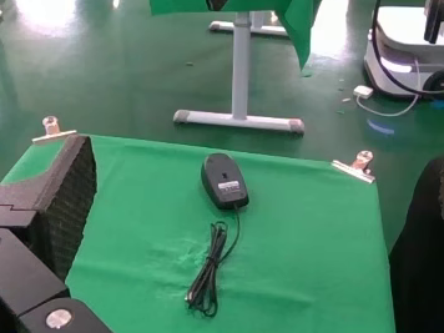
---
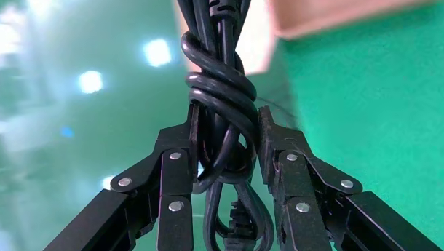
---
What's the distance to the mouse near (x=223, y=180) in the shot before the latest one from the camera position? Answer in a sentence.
The mouse near (x=223, y=180) in the shot before the latest one has a depth from the camera of 77.2 cm.

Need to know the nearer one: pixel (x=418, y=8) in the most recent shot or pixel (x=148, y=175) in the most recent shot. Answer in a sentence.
Of the two, pixel (x=418, y=8) in the most recent shot and pixel (x=148, y=175) in the most recent shot, the one nearest the camera is pixel (x=148, y=175) in the most recent shot.

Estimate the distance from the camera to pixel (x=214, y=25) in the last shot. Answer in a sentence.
From the lens, pixel (x=214, y=25) in the last shot is about 15.6 cm away.

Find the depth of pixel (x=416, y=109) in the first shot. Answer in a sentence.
The range from the camera to pixel (x=416, y=109) in the first shot is 208.3 cm.

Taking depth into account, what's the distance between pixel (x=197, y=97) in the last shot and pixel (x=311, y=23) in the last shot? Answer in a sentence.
Taking depth into account, pixel (x=197, y=97) in the last shot and pixel (x=311, y=23) in the last shot are 33.5 cm apart.

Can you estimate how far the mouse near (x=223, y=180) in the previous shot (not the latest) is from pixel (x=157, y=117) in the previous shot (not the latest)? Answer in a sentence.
From pixel (x=157, y=117) in the previous shot (not the latest) to the mouse near (x=223, y=180) in the previous shot (not the latest) it is 128.3 cm.

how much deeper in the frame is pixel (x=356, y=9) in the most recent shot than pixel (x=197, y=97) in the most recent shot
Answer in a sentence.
Behind pixel (x=197, y=97) in the most recent shot, at a greater camera distance, sits pixel (x=356, y=9) in the most recent shot, by 24.4 cm.

